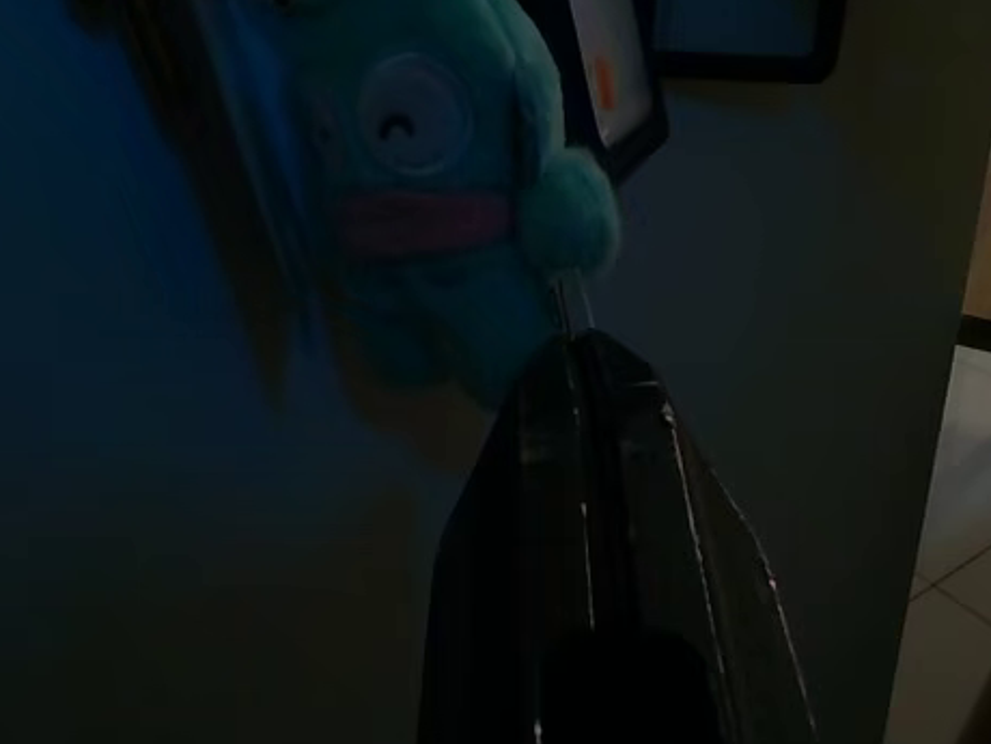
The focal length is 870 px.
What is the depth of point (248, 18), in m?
0.193
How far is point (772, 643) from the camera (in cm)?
7.0
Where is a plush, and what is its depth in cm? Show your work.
Position in the image: (436, 182)
Opposite edges: (322, 227), (563, 117)
Size in pixels = sqrt((563 - 322)^2 + (227 - 117)^2) = 265 px
True size ≈ 5.7 cm
Depth = focal length * true size / size in pixels = 870 * 5.7 / 265 = 18.7 cm
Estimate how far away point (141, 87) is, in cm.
18.2
